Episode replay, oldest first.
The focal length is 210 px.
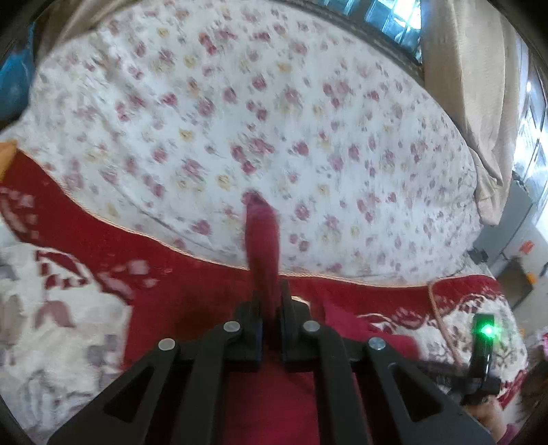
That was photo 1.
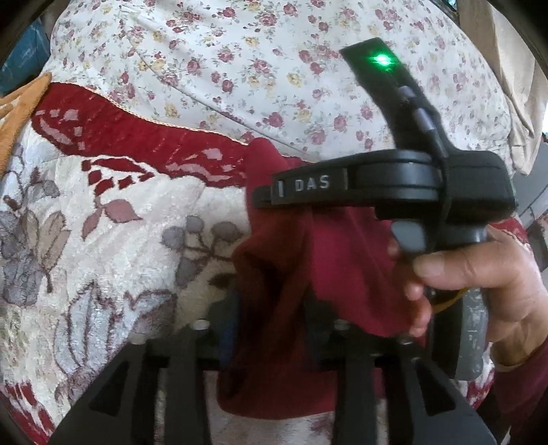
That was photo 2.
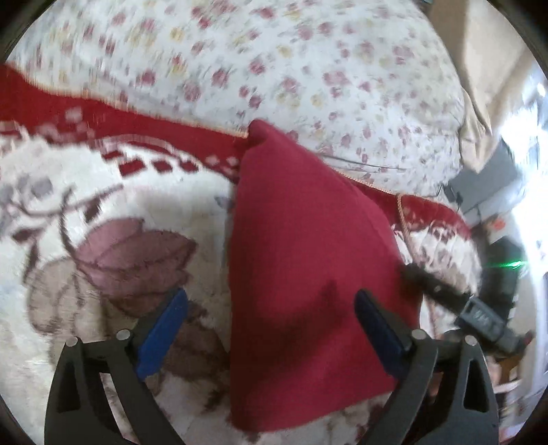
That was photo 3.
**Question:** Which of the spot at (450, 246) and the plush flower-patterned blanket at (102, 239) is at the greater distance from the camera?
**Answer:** spot at (450, 246)

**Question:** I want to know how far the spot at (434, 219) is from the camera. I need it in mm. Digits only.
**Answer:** 469

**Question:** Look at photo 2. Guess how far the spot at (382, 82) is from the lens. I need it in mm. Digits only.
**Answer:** 75

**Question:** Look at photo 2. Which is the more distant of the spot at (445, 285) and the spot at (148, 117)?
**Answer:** spot at (148, 117)

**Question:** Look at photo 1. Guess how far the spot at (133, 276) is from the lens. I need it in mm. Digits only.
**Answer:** 231

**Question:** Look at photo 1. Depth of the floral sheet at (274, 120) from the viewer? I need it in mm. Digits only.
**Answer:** 323

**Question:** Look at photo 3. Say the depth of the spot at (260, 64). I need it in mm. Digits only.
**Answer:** 250

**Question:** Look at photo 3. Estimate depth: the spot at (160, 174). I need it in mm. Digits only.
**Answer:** 182

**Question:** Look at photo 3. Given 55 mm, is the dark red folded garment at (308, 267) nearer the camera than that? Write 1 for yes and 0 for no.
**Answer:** 0

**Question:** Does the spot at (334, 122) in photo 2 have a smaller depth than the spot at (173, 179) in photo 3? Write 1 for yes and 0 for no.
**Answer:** 0

